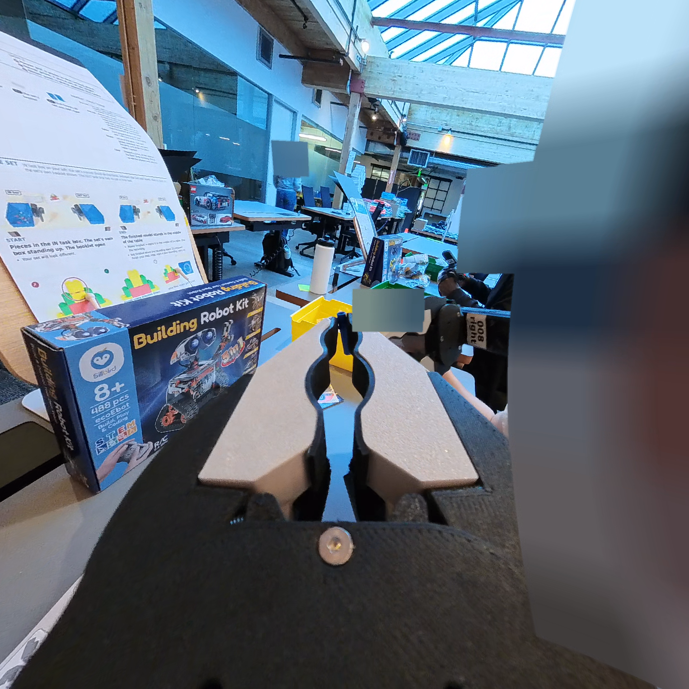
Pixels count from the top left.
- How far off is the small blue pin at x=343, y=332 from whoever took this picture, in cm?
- Roughly 13.4 centimeters
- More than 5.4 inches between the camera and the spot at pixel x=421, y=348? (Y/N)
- Y
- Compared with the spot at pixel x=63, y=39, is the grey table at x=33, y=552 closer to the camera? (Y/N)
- Y
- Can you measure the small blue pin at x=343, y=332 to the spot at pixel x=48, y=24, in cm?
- Roughly 484.7 centimeters
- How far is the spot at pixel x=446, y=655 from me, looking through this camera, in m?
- Roughly 0.039 meters
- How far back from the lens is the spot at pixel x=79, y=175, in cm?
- Roughly 38.0 centimeters
